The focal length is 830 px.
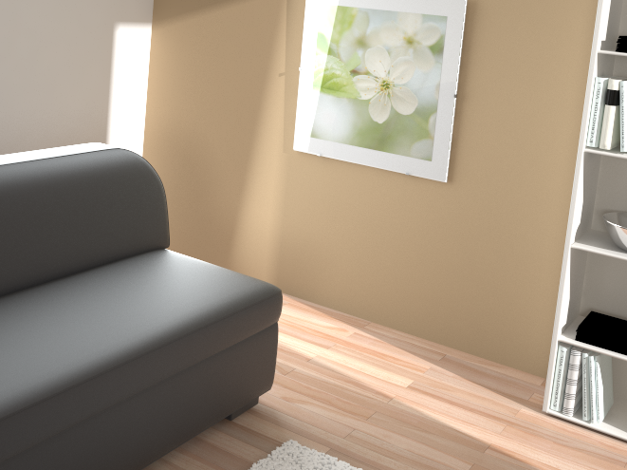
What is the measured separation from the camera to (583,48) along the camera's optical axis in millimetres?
3361

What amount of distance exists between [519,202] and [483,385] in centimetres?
77

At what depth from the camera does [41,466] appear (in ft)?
7.42

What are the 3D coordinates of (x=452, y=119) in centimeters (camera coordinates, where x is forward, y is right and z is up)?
(368, 62, 51)

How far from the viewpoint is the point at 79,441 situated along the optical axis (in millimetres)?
2370

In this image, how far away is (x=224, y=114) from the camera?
4360mm

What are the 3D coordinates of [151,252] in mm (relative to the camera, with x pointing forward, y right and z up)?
(3281, -631, -65)

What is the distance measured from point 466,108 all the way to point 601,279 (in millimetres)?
890

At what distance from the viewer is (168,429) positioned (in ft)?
8.92

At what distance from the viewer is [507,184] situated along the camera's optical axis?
3.65m

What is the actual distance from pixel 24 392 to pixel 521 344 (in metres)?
2.28

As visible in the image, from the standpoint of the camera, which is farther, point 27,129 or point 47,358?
point 27,129

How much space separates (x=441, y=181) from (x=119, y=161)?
145 centimetres

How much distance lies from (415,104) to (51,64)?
5.83 ft

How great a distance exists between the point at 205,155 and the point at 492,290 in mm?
1666

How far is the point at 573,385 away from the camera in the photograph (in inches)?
132

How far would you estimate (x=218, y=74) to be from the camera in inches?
170

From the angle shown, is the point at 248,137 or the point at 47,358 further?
the point at 248,137

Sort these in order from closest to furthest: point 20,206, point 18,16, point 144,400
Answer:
1. point 144,400
2. point 20,206
3. point 18,16

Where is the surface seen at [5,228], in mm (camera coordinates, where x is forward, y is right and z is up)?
(2739, -1013, 20)

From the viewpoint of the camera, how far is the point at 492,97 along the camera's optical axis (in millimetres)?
3597

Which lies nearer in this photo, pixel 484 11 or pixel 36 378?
pixel 36 378

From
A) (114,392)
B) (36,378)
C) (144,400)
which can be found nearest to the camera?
(36,378)
